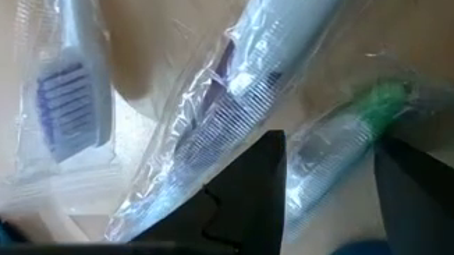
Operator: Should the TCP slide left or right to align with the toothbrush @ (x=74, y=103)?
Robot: Left.
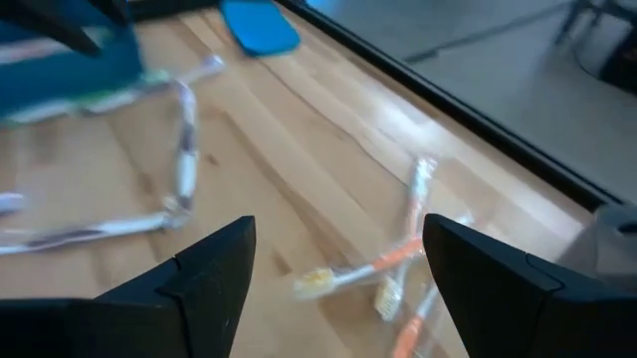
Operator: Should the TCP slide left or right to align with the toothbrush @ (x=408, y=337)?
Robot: Right.
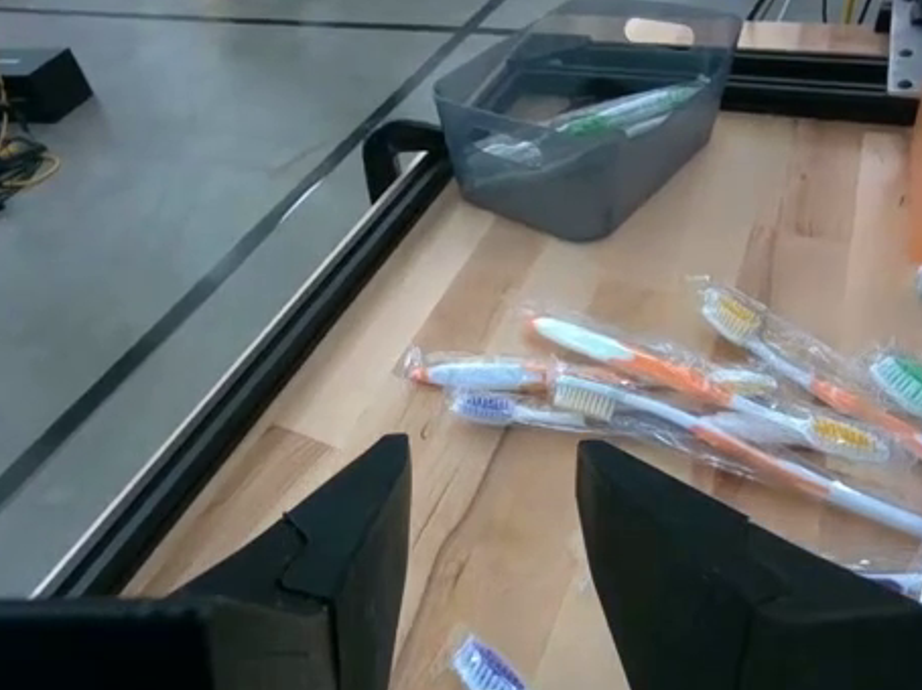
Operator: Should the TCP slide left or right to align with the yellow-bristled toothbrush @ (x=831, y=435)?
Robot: Right.
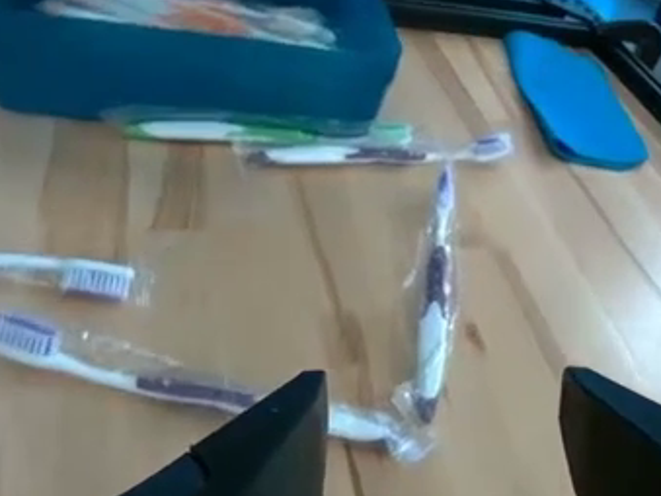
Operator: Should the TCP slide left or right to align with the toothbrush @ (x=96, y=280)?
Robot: Left.
